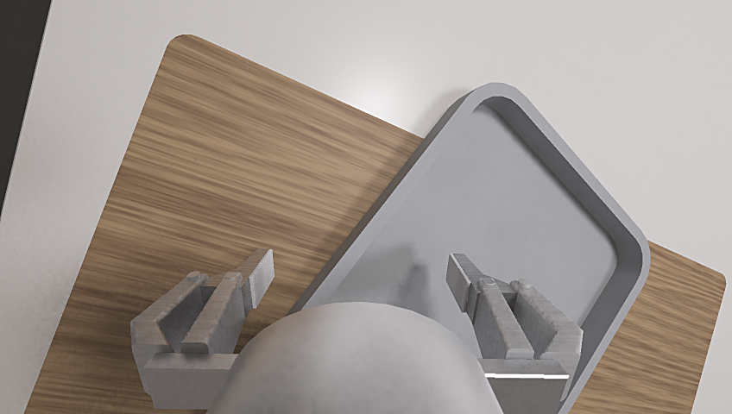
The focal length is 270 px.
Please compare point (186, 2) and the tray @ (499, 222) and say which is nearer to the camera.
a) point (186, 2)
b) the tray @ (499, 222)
a
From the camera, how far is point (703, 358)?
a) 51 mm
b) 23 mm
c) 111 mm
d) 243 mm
d
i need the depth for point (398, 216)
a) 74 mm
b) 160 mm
b
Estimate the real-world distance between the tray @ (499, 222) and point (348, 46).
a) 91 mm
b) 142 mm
b
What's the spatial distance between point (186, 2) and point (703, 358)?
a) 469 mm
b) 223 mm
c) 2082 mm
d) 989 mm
a
